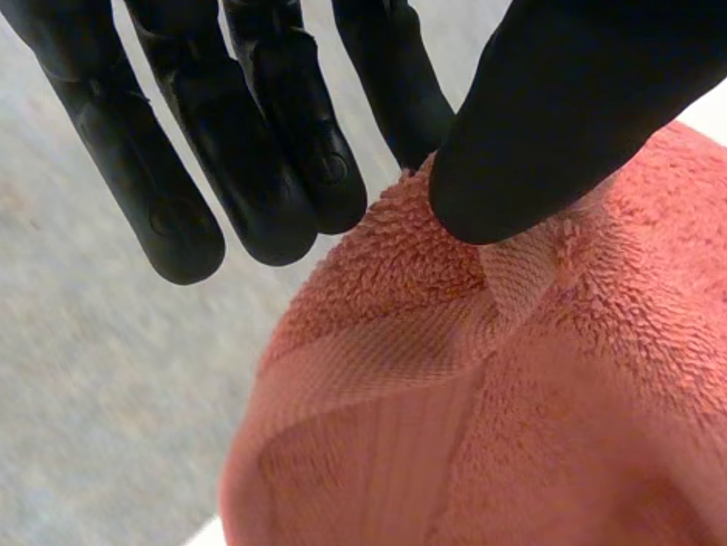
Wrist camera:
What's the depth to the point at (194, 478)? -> Approximately 69.2 cm
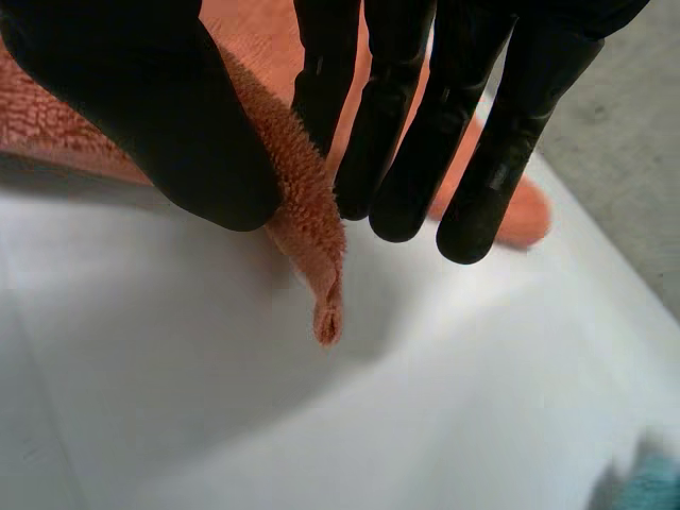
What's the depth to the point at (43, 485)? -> Approximately 7.9 cm
